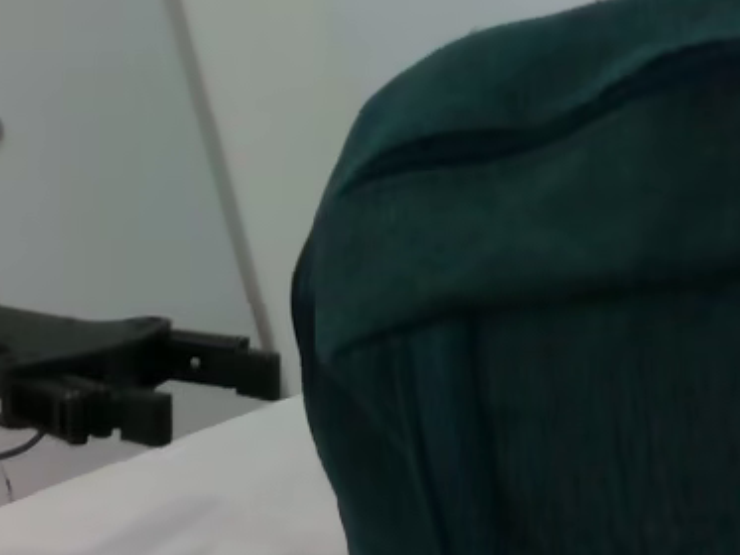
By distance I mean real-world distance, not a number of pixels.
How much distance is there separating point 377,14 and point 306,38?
16.9cm

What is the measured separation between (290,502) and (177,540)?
0.07 metres

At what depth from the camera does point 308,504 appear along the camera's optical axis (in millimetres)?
653

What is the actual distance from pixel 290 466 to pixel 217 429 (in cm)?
14.5

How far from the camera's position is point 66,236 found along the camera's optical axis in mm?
1545

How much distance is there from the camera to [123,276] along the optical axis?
1574 mm

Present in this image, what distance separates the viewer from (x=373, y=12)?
1084mm

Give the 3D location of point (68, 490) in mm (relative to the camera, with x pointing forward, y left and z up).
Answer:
(812, 203, -143)

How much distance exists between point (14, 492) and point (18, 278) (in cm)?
27.4

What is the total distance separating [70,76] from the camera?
1.53 metres

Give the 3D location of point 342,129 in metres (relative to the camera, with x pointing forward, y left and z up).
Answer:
(1.224, 0.028, 0.152)

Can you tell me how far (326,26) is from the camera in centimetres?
117.8

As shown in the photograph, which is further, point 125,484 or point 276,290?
point 276,290

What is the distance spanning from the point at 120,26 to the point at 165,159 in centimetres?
18.3

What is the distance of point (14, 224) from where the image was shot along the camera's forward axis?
152.2 centimetres

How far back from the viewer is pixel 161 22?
156.5 centimetres

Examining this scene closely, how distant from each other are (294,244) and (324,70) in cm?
30.1

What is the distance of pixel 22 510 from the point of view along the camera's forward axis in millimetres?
792

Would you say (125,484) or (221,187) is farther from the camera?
(221,187)

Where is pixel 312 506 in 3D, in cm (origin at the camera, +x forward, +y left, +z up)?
(64.9, 3.1, -12.2)
